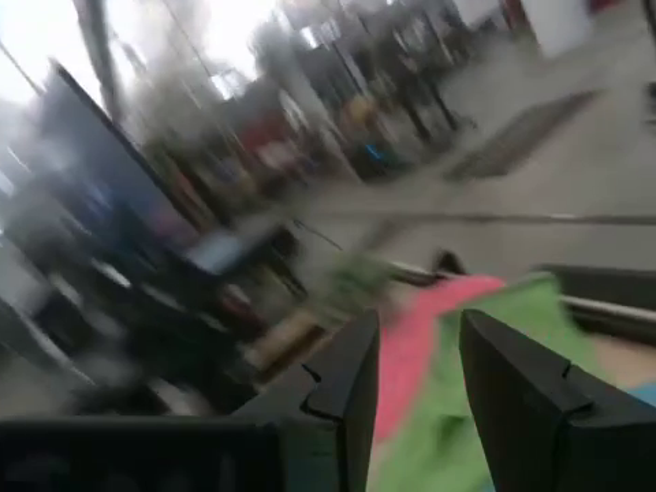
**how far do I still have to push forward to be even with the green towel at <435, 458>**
Something like 24.0 centimeters.

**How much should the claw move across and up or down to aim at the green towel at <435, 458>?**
Shift it 4.5 centimeters to the right and 29.1 centimeters down.

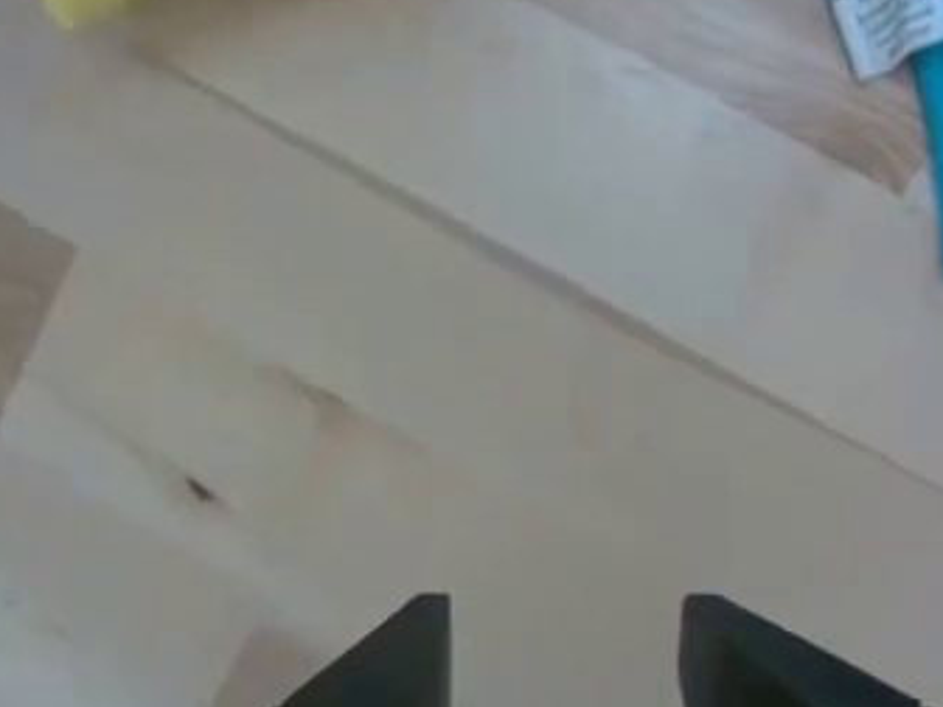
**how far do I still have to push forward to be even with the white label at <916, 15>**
Something like 8.3 centimeters.

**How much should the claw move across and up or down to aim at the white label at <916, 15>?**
Shift it 6.6 centimeters to the right and 7.5 centimeters up.

